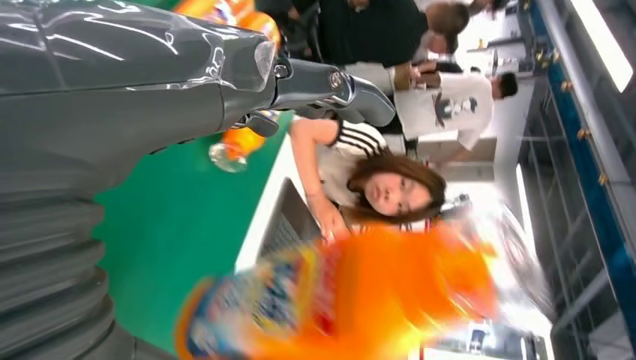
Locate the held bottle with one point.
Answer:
(337, 300)

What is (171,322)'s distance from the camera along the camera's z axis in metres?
0.489
